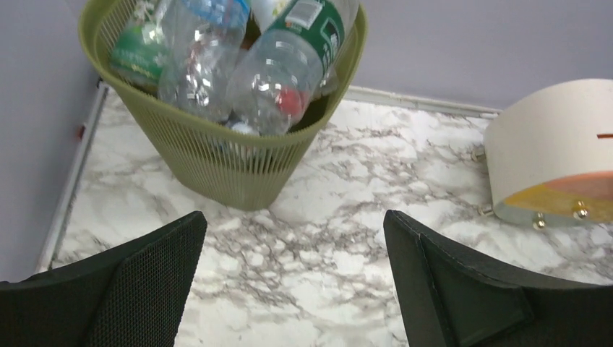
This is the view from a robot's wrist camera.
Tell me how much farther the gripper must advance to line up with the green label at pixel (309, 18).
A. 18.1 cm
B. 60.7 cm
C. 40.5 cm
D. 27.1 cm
A

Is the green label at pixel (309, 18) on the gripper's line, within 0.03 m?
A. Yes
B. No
A

